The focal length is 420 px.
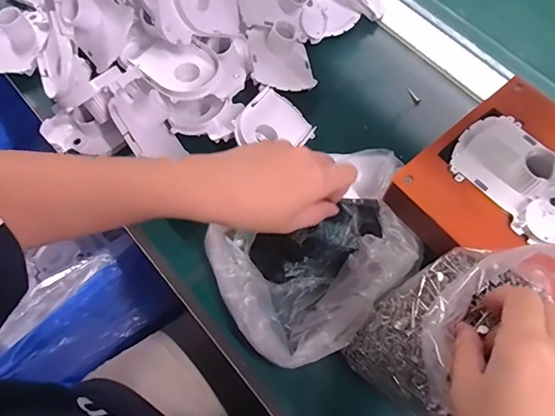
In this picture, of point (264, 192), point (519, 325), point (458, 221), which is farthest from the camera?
point (458, 221)

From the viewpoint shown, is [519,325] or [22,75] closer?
[519,325]

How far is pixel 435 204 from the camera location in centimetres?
32.4

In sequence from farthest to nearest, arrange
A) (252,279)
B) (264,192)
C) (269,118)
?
1. (269,118)
2. (252,279)
3. (264,192)

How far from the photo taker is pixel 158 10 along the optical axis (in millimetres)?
350

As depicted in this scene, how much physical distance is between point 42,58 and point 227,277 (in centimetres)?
33.0

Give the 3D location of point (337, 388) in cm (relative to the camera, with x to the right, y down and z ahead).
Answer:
(4.7, 14.1, 33.1)

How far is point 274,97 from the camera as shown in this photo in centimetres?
41.3

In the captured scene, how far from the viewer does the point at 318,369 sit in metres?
0.34

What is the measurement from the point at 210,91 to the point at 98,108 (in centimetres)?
10.1

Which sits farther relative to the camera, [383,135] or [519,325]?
[383,135]

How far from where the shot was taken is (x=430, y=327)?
9.76 inches

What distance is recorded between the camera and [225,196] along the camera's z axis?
28.0cm

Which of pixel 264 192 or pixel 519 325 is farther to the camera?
pixel 264 192

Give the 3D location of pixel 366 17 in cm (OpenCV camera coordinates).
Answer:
(9.8, -21.1, 46.9)

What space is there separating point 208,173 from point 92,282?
32.8cm

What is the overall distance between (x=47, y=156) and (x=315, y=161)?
184 millimetres

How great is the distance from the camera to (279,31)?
427 mm

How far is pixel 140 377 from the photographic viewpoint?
1.552 feet

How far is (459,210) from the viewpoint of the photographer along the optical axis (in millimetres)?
321

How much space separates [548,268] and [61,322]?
503mm

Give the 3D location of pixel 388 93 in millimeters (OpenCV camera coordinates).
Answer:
(115, -119, 440)

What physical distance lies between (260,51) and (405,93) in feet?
0.51
